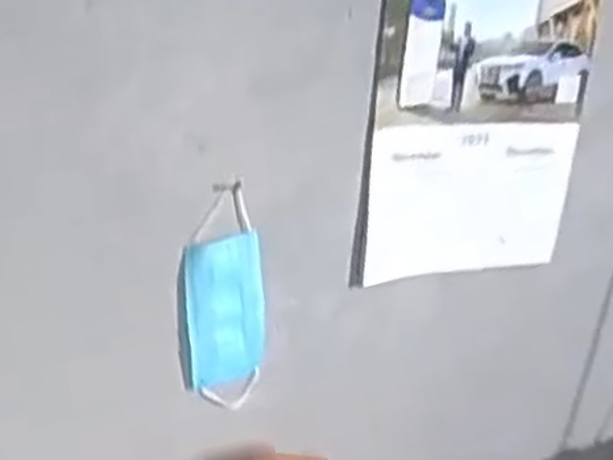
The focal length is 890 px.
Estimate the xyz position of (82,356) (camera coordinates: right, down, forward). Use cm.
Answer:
(-24.5, 13.8, 95.0)

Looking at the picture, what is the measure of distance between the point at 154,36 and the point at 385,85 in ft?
0.892

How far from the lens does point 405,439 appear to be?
134.2 cm

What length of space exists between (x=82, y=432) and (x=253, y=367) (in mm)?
207

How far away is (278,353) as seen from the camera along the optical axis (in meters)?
1.039

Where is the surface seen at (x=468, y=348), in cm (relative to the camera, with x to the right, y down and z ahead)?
(24.3, 18.1, 137.6)

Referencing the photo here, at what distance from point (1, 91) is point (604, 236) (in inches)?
35.18

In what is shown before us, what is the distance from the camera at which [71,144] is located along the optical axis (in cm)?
88.7

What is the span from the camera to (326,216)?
1035mm

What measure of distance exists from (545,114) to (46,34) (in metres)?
0.614

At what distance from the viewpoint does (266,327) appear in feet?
3.349

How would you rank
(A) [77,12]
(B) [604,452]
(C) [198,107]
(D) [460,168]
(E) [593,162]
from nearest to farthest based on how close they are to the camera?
(A) [77,12] < (C) [198,107] < (D) [460,168] < (E) [593,162] < (B) [604,452]

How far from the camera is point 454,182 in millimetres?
1101

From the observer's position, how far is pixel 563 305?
137.8 cm

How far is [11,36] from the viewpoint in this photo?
822 millimetres

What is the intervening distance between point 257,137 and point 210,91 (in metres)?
0.075

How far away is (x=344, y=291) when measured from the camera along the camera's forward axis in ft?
3.521

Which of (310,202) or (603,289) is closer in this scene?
(310,202)

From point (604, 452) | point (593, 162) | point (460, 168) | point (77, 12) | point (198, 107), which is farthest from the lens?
point (604, 452)

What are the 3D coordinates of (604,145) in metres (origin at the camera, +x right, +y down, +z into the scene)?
(0.415, -0.116, 1.325)

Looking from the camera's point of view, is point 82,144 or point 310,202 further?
point 310,202

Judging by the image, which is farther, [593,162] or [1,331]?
[593,162]

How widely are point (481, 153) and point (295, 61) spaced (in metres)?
0.282
